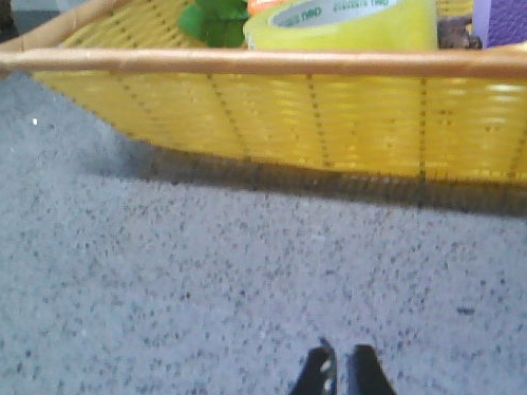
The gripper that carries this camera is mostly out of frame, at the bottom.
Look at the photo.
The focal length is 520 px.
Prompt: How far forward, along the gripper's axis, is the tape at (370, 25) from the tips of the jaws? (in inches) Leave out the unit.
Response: 7.5

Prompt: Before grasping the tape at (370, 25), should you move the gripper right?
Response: Yes

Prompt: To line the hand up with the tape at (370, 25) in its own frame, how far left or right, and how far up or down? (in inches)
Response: 0.8 to the right and 3.2 up

